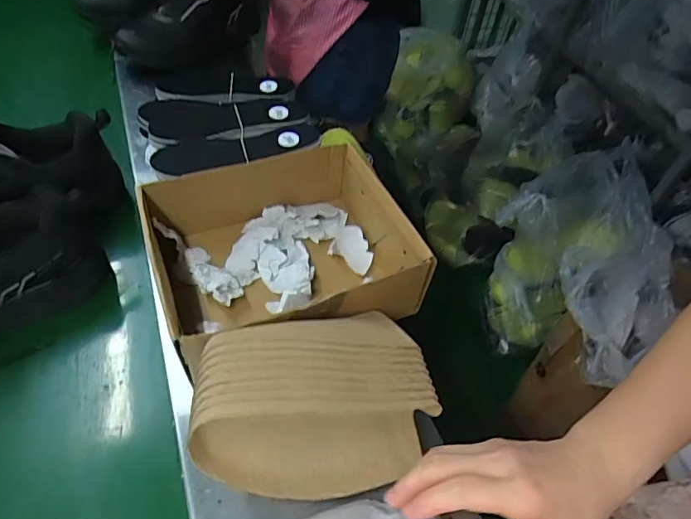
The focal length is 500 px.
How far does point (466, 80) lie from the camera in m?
1.706

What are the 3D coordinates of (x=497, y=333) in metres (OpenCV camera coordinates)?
(0.406, 0.197, 1.334)

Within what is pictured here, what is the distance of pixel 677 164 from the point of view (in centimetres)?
118.0

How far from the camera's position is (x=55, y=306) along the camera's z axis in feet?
1.819

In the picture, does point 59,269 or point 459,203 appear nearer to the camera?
point 59,269

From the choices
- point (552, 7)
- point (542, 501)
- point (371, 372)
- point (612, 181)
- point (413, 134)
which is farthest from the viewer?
point (413, 134)

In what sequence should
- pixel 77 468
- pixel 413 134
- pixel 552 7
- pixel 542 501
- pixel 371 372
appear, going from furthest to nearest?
pixel 413 134
pixel 552 7
pixel 77 468
pixel 371 372
pixel 542 501

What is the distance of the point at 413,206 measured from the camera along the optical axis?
1.631 meters

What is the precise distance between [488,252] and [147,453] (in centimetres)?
112.8

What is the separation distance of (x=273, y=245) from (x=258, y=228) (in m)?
0.036

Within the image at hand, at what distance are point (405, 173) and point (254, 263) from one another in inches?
45.26

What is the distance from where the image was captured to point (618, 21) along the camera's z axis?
122.1 cm

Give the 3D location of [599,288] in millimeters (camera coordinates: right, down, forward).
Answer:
(503, 58, 984)

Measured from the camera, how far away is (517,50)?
1.475 m

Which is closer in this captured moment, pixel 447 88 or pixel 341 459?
pixel 341 459

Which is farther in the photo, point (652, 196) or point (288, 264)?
point (652, 196)

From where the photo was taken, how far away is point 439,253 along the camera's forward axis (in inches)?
57.63

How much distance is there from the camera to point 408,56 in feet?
5.585

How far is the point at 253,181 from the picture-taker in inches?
23.61

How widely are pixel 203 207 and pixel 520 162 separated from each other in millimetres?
1135

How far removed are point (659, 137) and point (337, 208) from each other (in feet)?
3.104

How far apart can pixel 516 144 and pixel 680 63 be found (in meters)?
0.466

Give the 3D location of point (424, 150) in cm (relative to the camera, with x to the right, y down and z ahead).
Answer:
(26.8, -37.0, 166.6)
